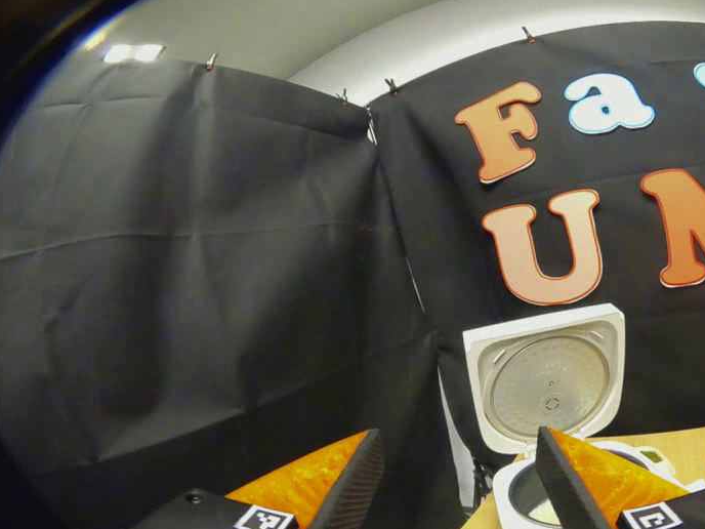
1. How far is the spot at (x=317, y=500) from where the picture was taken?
0.079 m.
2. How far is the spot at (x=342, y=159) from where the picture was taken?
1.036 m.
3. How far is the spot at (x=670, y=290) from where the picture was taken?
0.454 m.
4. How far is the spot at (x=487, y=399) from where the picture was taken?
0.390 m.
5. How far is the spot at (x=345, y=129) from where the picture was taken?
1.102 m.
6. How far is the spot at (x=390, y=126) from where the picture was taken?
1.156 m.
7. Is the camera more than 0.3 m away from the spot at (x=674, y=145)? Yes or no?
Yes.
